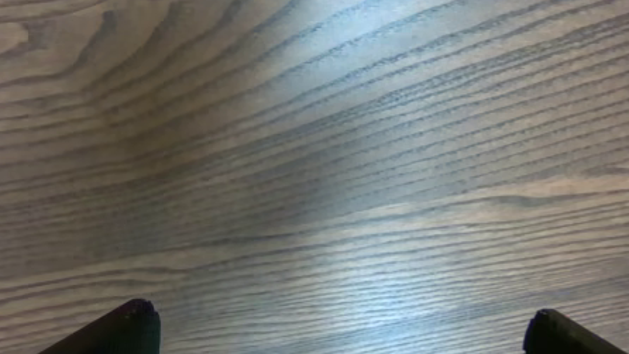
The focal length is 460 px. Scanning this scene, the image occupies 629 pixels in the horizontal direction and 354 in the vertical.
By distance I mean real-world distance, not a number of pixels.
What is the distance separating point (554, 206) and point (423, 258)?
8.1 cm

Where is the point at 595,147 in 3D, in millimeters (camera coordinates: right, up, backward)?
(158, 17, -245)

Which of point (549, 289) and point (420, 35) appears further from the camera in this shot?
point (549, 289)

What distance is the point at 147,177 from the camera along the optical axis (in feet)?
0.774

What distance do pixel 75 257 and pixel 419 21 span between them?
21.3 centimetres

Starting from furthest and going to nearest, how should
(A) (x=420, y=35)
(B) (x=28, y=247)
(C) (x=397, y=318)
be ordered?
(C) (x=397, y=318)
(B) (x=28, y=247)
(A) (x=420, y=35)

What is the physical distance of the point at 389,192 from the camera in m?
0.246

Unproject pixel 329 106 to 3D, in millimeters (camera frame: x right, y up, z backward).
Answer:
(8, 36, -231)

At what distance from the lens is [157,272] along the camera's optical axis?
0.825 feet

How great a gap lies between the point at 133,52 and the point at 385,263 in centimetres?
16.9

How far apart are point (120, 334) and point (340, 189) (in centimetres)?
16.9

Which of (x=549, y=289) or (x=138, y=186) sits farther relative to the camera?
(x=549, y=289)

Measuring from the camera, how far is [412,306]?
0.267 m

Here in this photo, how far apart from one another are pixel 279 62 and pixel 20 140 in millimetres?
129

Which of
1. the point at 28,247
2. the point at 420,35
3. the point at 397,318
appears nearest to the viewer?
the point at 420,35

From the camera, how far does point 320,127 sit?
0.766 feet

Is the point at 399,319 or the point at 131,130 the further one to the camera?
the point at 399,319

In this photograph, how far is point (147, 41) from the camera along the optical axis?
217 mm

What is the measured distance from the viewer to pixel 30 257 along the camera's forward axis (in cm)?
24.5

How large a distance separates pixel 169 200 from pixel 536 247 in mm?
207

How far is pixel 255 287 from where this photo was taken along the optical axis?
257 millimetres

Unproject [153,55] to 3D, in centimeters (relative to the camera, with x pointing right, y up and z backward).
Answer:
(-7.6, 5.7, -21.9)

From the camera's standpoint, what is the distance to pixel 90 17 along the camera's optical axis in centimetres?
21.3
